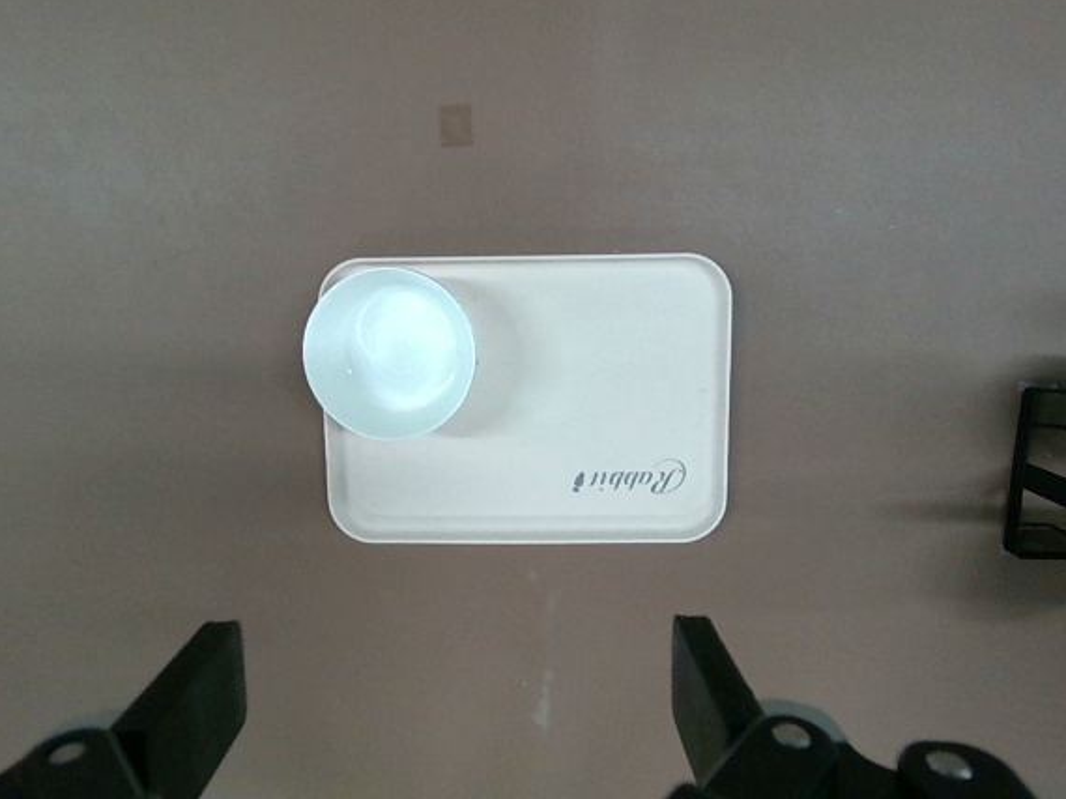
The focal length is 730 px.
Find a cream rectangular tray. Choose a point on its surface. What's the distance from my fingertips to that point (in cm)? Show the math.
Where the fingertips would meet: at (461, 632), depth ≈ 16.4 cm
Cream rectangular tray: at (586, 435), depth ≈ 55.4 cm
Ahead = object depth - fingertip depth = 55.4 - 16.4 = 39.0 cm
Right of the fingertips ≈ 7.1 cm
Down from the fingertips ≈ -0.4 cm
Distance = sqrt(ahead^2 + right^2 + down^2) = sqrt(39.0^2 + 7.1^2 + (-0.4)^2) = 39.6 cm
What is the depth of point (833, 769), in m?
0.10
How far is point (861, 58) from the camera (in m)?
0.51
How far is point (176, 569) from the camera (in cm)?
58.3
